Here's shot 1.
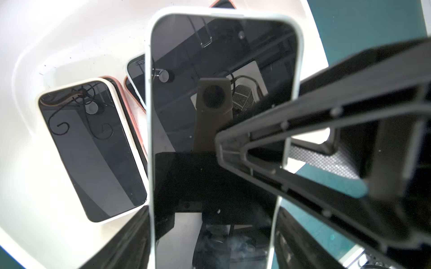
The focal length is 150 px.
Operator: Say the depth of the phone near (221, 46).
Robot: 7.7 centimetres
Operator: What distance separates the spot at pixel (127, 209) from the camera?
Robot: 17.9 centimetres
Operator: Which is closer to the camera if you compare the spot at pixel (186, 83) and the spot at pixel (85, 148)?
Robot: The spot at pixel (186, 83)
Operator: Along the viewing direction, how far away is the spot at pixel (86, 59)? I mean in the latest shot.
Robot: 19.1 centimetres
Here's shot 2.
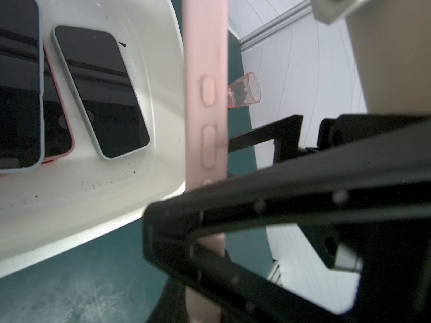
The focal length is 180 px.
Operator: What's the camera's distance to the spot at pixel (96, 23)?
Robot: 22.0 centimetres
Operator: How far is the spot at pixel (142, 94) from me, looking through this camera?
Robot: 25.9 centimetres
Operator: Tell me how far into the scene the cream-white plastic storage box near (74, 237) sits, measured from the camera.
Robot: 11.8 centimetres
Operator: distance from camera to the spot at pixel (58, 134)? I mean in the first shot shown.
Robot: 15.8 centimetres
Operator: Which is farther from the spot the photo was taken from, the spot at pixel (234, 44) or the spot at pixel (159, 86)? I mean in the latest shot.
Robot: The spot at pixel (234, 44)
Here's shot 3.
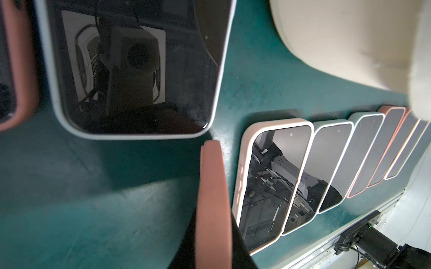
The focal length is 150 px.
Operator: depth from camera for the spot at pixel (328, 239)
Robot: 33.1 centimetres
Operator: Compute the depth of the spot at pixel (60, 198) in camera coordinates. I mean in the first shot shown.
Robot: 17.1 centimetres
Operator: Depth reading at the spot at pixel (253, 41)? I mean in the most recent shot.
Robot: 9.6 centimetres
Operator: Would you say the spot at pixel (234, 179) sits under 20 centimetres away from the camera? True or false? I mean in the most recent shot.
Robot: True
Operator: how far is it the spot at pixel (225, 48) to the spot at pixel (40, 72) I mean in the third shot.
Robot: 8.4 centimetres
